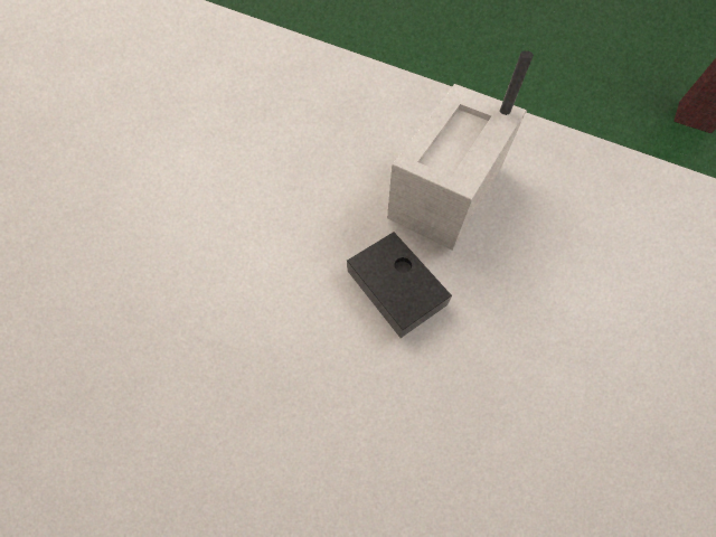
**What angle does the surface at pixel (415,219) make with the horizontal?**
~90 deg

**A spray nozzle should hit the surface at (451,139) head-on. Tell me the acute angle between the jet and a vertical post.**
~0 deg

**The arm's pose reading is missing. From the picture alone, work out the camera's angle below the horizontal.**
~61 deg

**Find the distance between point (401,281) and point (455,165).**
~10.3 centimetres

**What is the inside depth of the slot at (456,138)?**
~0.6 centimetres

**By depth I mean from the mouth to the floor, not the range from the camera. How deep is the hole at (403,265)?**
~0.6 centimetres

